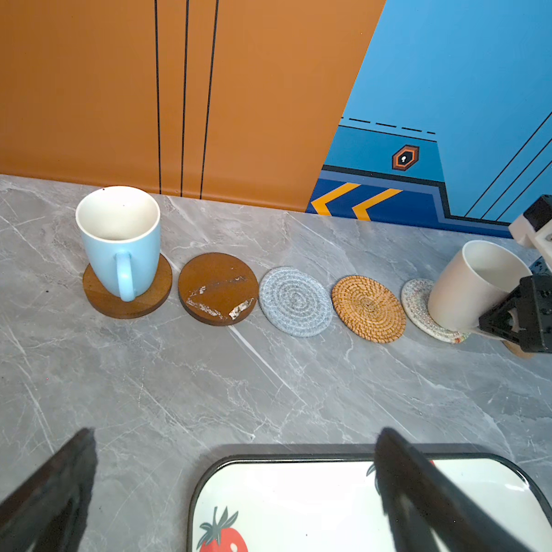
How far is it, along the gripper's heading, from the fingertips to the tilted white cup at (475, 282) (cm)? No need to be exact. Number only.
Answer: 26
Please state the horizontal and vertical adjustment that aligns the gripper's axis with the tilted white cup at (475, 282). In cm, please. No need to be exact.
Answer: 29 to the right, 9 down
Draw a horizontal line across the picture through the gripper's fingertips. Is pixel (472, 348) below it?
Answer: no
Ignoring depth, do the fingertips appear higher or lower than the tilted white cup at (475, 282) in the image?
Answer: lower
